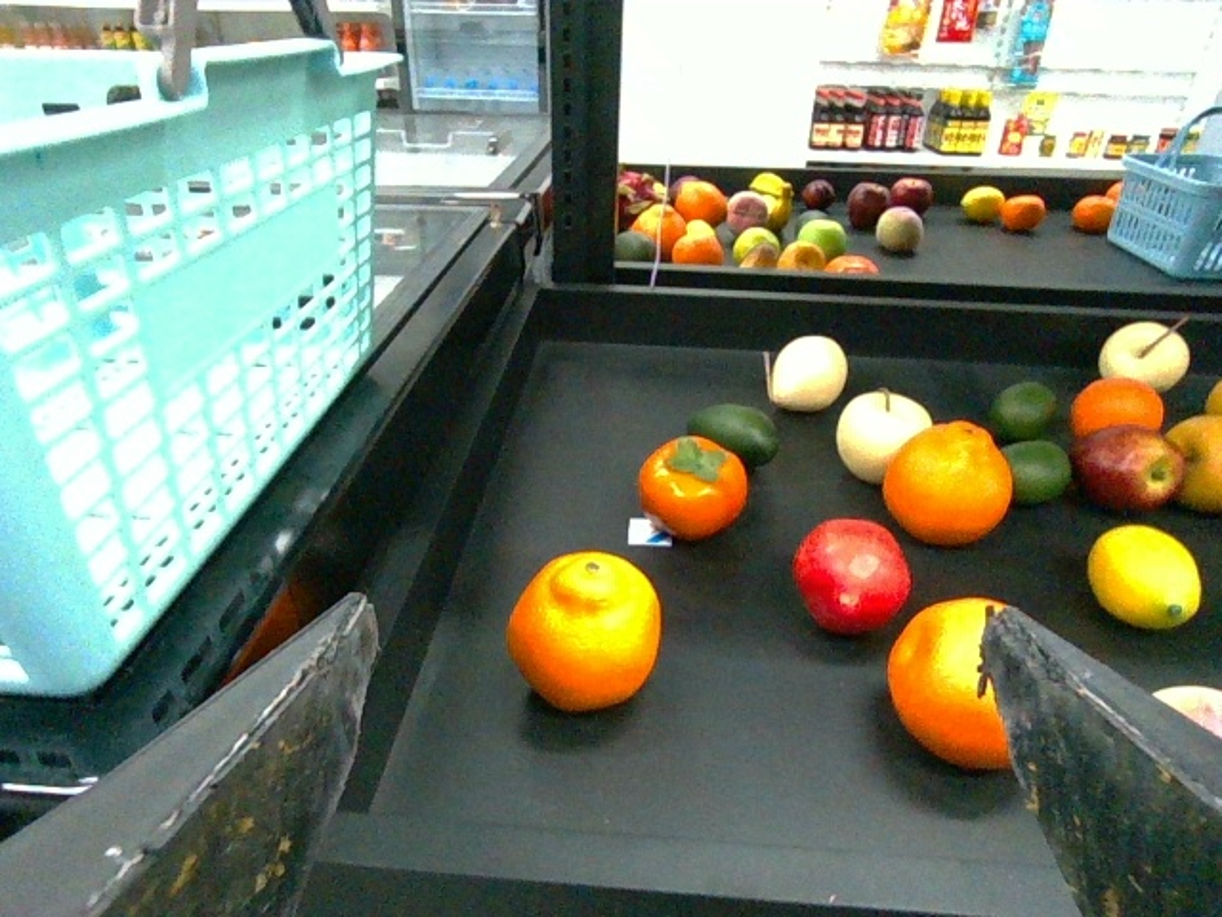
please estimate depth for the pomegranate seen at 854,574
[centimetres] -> 52.0
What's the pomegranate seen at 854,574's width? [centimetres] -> 7.8
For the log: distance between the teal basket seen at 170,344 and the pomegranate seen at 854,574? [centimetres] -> 42.4
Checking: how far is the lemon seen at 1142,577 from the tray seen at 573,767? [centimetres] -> 42.6
